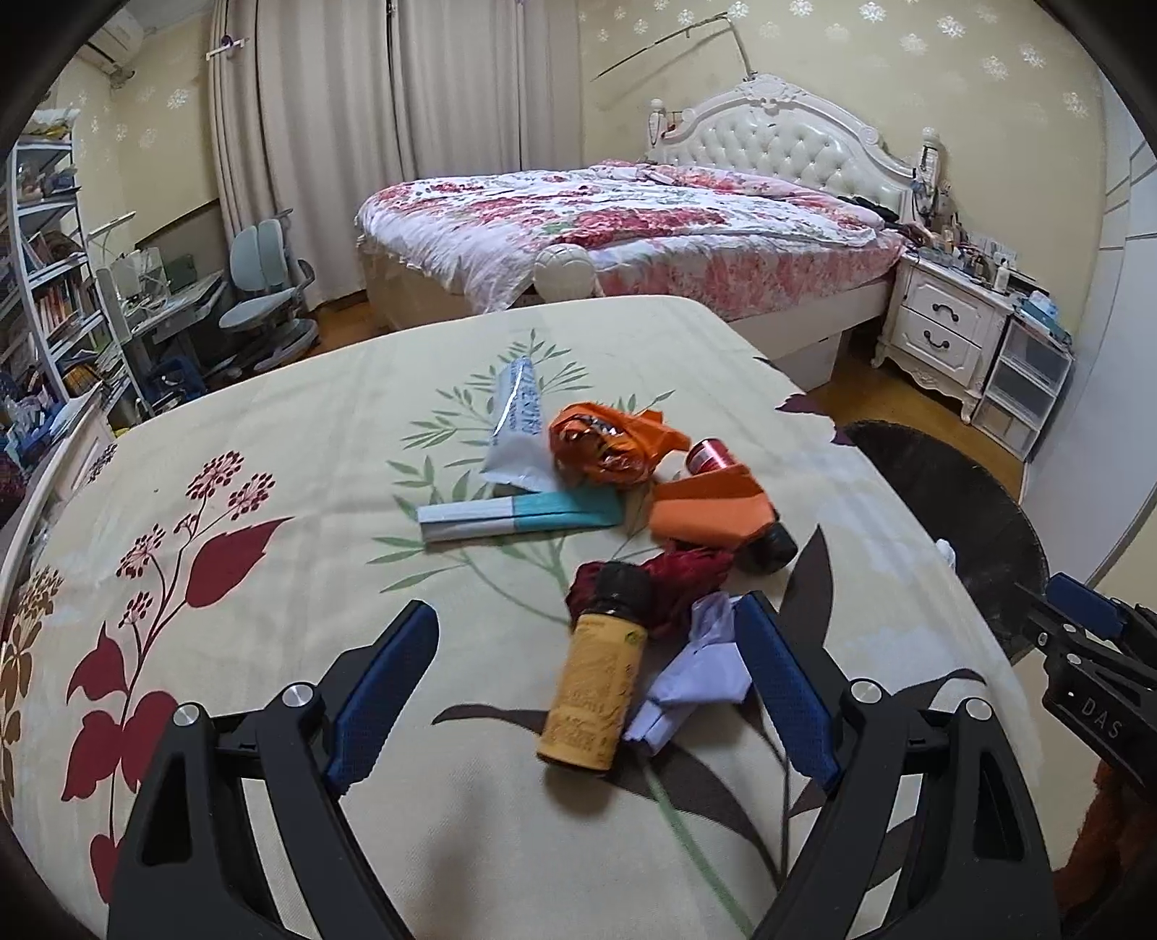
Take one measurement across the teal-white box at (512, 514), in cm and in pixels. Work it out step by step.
Actual size: about 9.7 cm
Edges: (418, 523), (624, 504)
Size in pixels = sqrt((624 - 418)^2 + (523 - 504)^2) = 207 px
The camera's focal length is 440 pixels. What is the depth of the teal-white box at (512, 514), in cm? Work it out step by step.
Depth = focal length * actual size / size in pixels = 440 * 9.7 / 207 = 20.6 cm
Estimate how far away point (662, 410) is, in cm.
27.6
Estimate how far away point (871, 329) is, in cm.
169.1
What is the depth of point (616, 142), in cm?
260.1
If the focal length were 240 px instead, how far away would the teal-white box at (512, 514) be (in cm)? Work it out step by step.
Depth = focal length * actual size / size in pixels = 240 * 9.7 / 207 = 11.2 cm
